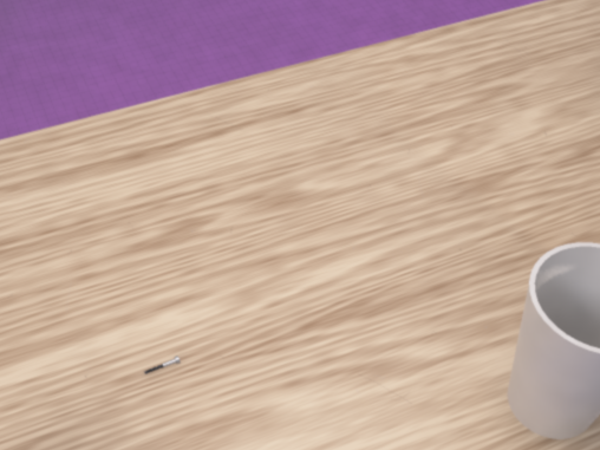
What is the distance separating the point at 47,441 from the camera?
0.54m

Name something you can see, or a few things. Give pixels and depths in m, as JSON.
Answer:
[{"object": "cup", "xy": [594, 314], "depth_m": 0.544}]

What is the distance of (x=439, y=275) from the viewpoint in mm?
640

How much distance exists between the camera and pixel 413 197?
27.33 inches

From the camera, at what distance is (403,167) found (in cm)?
71.8

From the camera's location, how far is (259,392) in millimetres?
565

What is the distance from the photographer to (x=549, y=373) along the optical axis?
498mm

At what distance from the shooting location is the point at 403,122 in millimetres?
757

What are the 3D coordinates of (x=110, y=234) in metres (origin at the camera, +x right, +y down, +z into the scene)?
(-0.146, 0.007, 0.655)

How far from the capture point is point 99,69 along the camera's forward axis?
69.80 inches
